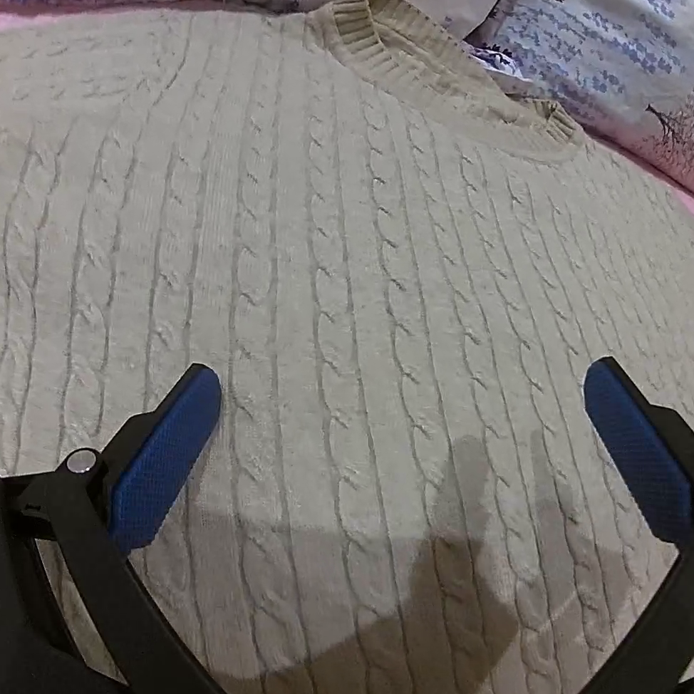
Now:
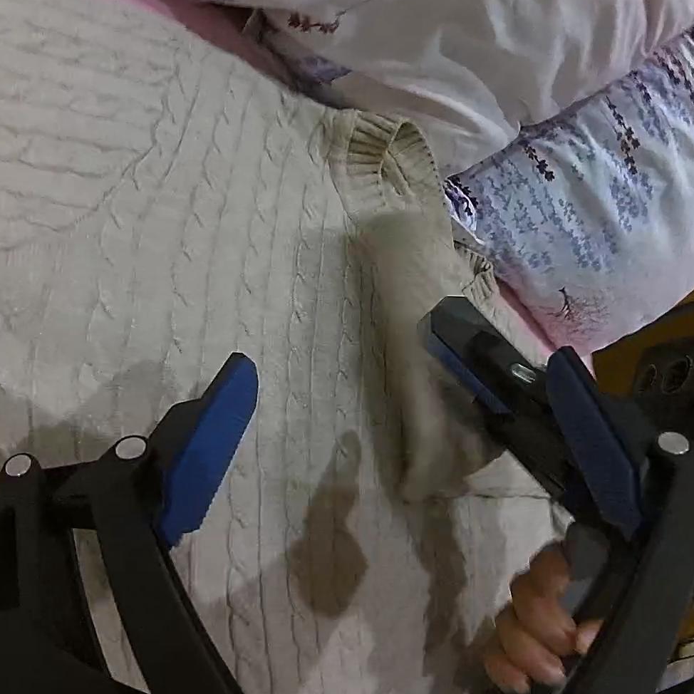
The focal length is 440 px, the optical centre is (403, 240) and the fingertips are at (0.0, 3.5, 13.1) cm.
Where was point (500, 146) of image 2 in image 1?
out of view
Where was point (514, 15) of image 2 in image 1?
out of view
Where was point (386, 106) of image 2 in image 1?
out of view
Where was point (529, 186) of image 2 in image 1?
[546, 15]
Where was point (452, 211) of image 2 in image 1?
[486, 65]
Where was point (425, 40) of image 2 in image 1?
out of view
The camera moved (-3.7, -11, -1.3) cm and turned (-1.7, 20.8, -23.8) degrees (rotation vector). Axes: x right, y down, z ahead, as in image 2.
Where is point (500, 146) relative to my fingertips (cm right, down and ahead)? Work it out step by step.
Match in image 1: out of view, so can't triangulate
Depth by eye ≈ 31.9 cm
Right of the camera ≈ 7.2 cm
Down from the camera ≈ -7.0 cm
Offset = (right, down, depth) - fingertips = (7.2, -7.0, 31.9) - (0.0, 3.5, 13.1) = (7.2, -10.5, 18.8) cm
Between the fingers? no
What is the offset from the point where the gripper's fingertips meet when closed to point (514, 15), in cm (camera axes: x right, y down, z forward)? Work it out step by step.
Match in image 1: out of view, so can't triangulate
Depth by eye ≈ 19.9 cm
Right of the camera ≈ 5.7 cm
Down from the camera ≈ -11.5 cm
Offset = (right, down, depth) - fingertips = (5.7, -11.5, 19.9) - (0.0, 3.5, 13.1) = (5.7, -15.0, 6.8) cm
Between the fingers? no
